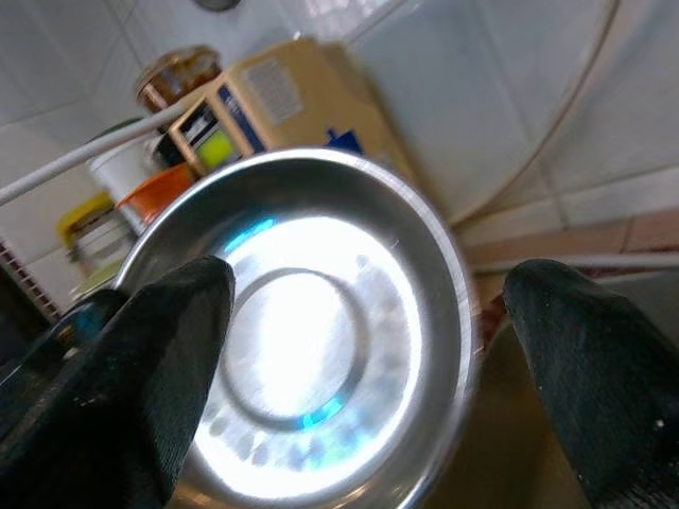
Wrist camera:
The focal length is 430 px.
estimated depth of the surface at (x=75, y=45) (cm) = 83.4
depth margin the surface at (x=241, y=216) over the surface at (x=641, y=338) (cm) = 15.4
lens-to-bowl near (x=308, y=338) distance (cm) = 20.0
the surface at (x=337, y=423) depth value (cm) = 18.6
estimated depth of the surface at (x=15, y=253) (cm) = 76.1
